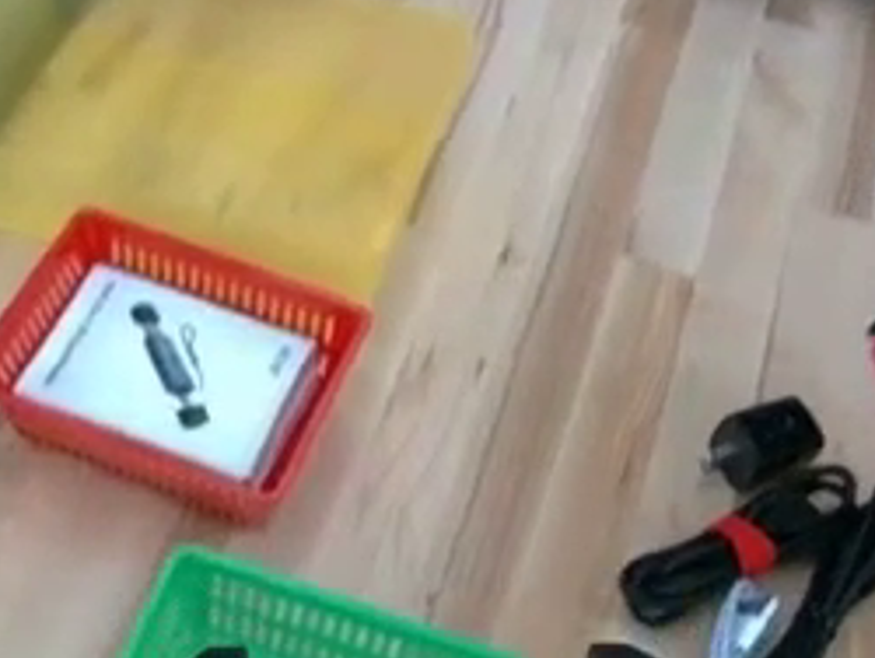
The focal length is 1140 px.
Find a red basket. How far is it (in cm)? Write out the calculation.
Pixel: (103, 243)
Edges: (17, 298), (321, 423)
Apparent size = √((321 − 17)² + (423 − 298)²) = 329 px
Physical size ≈ 15.1 cm
Depth = focal length × physical size ÷ apparent size = 1140 × 15.1 ÷ 329 = 52.3 cm
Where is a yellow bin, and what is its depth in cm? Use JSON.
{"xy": [173, 85], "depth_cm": 66.7}
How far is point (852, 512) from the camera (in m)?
0.525
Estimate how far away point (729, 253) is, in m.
0.632
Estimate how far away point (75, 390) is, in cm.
51.7
